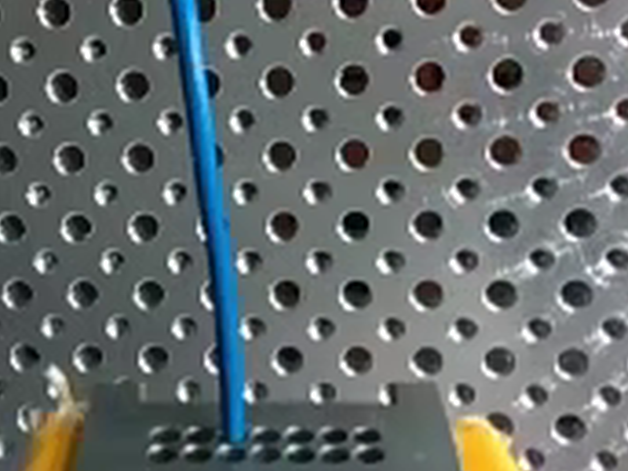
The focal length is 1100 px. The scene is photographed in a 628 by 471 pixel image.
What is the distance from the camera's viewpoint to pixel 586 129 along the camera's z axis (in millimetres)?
296

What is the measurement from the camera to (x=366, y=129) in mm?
300

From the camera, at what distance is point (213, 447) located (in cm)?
11.1

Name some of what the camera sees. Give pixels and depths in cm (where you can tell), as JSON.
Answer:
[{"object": "blue cable", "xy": [198, 140]}, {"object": "dark grey connector", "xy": [264, 469], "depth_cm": 10.8}]

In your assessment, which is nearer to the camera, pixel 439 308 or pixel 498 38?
pixel 498 38

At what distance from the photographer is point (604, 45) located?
290 millimetres

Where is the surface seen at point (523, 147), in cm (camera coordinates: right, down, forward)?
(5.6, -2.3, 29.9)

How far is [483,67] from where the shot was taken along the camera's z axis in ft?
0.965

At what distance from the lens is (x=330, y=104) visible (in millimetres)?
300

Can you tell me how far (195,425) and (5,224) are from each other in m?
0.219

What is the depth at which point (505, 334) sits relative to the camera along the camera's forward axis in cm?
31.3

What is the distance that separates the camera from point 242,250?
312 mm

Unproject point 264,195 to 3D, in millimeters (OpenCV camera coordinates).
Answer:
(-14, -11, 308)

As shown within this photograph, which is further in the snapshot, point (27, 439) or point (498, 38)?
point (27, 439)

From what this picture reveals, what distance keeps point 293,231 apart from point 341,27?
5.9 centimetres

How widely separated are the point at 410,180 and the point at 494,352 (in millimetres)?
57

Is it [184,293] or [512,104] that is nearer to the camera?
[512,104]

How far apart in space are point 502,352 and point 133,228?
112 mm
